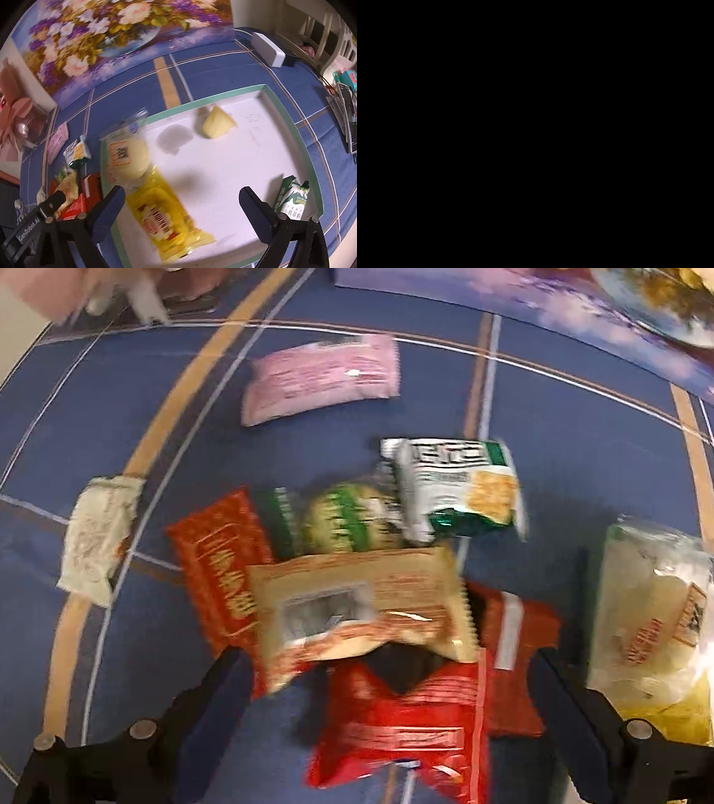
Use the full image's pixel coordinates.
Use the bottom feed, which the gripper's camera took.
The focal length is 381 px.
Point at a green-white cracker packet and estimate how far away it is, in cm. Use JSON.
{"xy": [457, 488], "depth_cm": 19.4}
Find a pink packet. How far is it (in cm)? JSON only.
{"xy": [322, 377], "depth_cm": 22.0}
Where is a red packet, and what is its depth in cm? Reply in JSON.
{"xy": [407, 735], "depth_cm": 13.6}
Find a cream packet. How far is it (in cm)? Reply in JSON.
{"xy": [96, 540], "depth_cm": 19.1}
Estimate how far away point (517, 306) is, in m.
0.282
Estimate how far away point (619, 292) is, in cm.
23.2
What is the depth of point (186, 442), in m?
0.237
